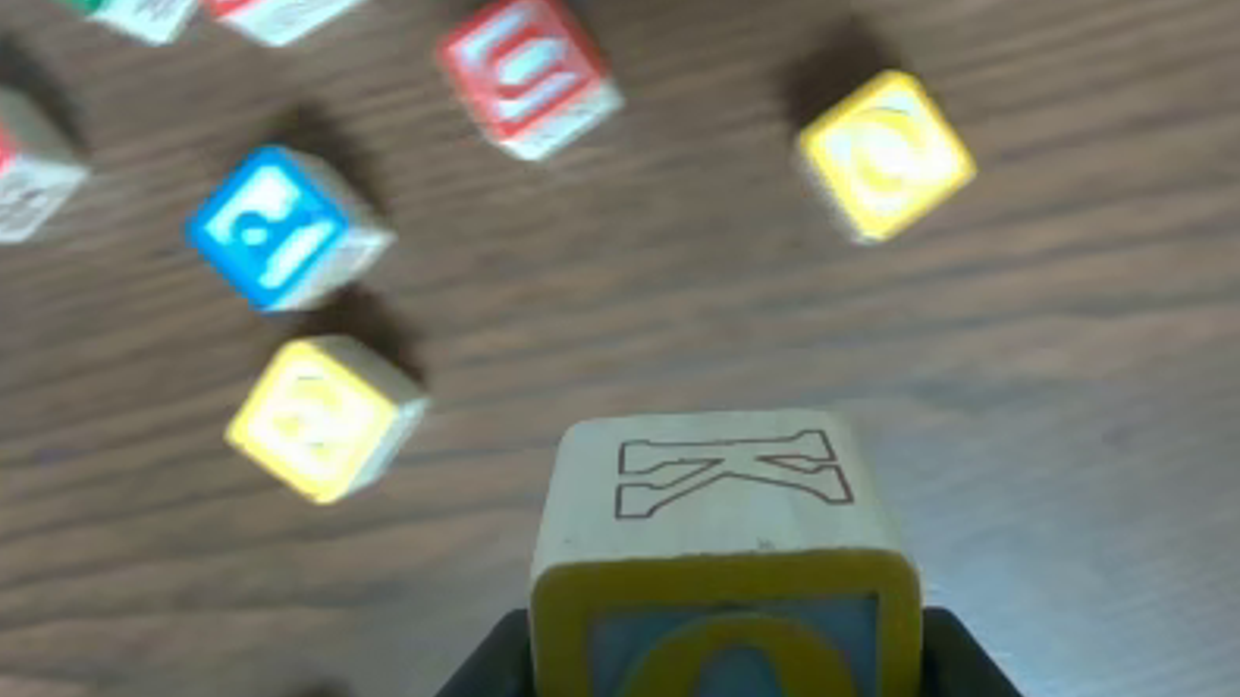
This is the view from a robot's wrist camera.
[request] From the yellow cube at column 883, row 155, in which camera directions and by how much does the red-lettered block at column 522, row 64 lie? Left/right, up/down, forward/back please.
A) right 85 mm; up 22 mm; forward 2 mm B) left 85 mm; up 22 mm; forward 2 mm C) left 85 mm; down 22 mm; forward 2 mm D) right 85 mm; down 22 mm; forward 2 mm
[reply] B)
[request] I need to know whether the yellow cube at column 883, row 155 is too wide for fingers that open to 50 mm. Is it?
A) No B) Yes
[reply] A)
